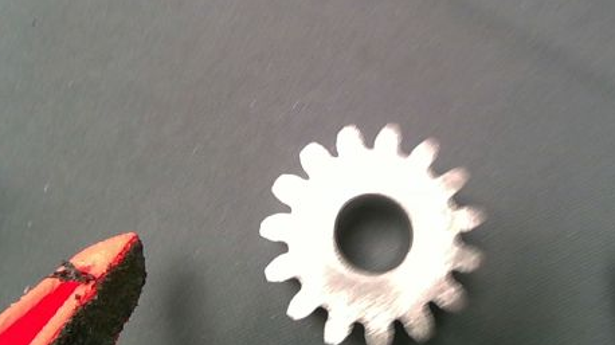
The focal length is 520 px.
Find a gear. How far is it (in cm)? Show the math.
Position in the image: (360, 297)
Opposite edges: (330, 344), (403, 155)
Span in the image = √((403 − 330)² + (344 − 155)²) = 203 px
True span ≈ 4.0 cm
Distance = focal length × true span ÷ span in the image = 520 × 4.0 ÷ 203 = 10.2 cm
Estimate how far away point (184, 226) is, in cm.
12.6
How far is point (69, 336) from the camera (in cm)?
7.1
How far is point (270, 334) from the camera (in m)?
0.12
